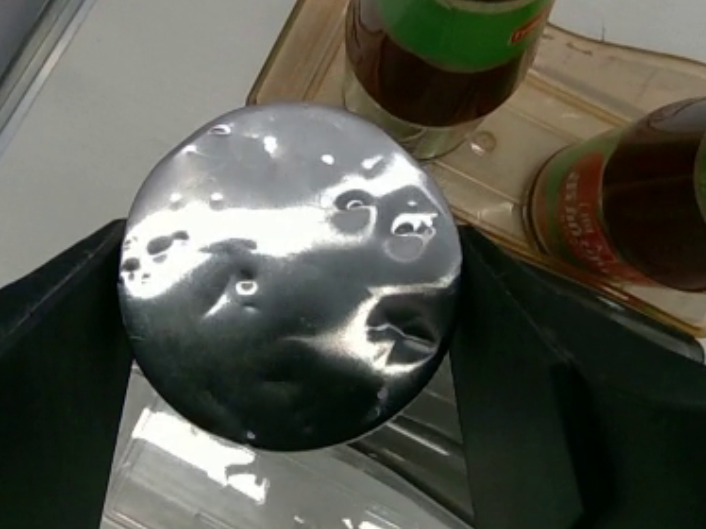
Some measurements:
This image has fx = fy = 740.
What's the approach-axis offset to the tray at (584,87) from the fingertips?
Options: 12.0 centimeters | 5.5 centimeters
12.0 centimeters
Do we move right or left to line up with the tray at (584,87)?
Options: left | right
right
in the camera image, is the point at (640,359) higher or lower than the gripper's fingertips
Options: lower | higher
lower
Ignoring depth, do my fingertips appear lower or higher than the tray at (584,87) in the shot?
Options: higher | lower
lower
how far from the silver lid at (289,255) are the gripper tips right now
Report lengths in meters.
0.024 meters.
